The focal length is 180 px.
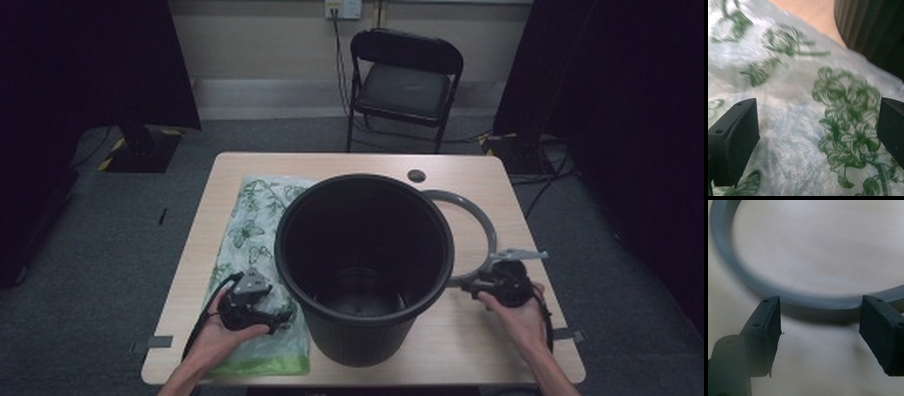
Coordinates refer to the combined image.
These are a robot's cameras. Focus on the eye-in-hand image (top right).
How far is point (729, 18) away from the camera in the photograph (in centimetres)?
15.4

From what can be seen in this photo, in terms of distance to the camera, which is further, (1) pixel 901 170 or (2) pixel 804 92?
(2) pixel 804 92

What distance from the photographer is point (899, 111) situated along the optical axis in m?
0.081

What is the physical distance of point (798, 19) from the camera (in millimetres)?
159

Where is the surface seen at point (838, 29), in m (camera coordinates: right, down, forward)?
(0.028, -0.060, 0.156)

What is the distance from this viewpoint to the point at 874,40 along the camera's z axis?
124mm

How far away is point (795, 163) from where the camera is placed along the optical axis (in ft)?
0.341

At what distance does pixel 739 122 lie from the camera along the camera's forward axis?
72 millimetres

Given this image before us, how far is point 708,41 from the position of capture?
141mm

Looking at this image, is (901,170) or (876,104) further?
(876,104)

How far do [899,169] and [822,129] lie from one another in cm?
4.8

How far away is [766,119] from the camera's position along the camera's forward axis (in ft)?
0.377

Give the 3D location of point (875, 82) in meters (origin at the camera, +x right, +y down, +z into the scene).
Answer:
(0.051, -0.011, 0.132)

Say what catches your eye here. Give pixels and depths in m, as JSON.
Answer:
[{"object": "green-printed plastic bag", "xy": [791, 94], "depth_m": 0.125}]

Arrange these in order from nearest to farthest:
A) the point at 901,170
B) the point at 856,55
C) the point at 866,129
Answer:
the point at 901,170
the point at 866,129
the point at 856,55

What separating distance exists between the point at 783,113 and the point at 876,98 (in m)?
0.066

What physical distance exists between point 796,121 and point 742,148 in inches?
1.83
